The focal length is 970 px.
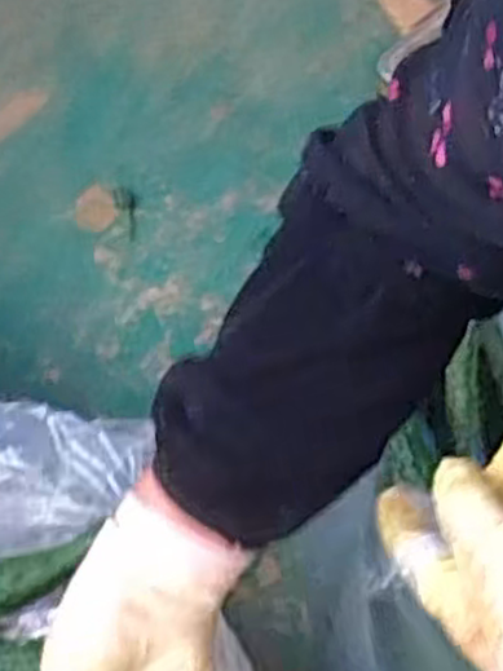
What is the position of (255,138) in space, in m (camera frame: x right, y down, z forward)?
(0.005, -0.236, 1.153)

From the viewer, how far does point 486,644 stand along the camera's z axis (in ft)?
1.076

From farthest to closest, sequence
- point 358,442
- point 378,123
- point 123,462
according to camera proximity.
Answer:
1. point 123,462
2. point 358,442
3. point 378,123

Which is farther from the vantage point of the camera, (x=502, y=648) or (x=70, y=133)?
(x=70, y=133)

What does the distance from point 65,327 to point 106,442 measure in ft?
1.130

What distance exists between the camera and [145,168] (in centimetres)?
111.7

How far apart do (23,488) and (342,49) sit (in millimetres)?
808

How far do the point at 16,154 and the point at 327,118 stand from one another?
38.0cm

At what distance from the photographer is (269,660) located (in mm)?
785

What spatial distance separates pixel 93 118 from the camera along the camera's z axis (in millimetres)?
1163

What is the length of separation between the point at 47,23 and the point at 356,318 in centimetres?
104.0

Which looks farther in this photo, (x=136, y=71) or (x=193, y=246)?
(x=136, y=71)

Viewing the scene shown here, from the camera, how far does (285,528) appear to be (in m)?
0.463

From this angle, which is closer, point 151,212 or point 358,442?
point 358,442

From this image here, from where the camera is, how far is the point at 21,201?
1114 mm

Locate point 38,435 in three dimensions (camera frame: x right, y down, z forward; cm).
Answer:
(-14.2, 6.5, 67.4)

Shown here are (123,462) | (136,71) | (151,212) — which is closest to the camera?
(123,462)

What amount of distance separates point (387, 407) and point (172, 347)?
0.539m

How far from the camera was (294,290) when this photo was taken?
0.417 meters

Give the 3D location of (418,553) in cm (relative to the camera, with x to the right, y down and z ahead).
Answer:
(6.4, 8.3, 37.6)

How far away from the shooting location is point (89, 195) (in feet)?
3.572

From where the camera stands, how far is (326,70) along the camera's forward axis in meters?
1.256

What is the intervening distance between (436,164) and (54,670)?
28.3 centimetres
